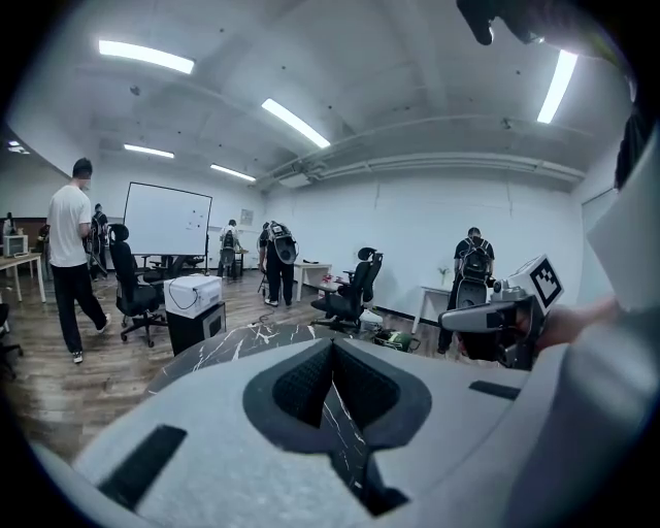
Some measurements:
dist the surface at (406, 160) to the surface at (338, 308) (cm):
262
the surface at (375, 279) camera range (cm):
306
the surface at (315, 223) z-depth (cm):
407
camera proximity the surface at (274, 202) vs the surface at (338, 308):
surface at (338, 308)
the surface at (315, 223) to the surface at (375, 279) straight line (cm):
218
range to the surface at (406, 160) (cm):
222
the surface at (246, 318) depth (cm):
204
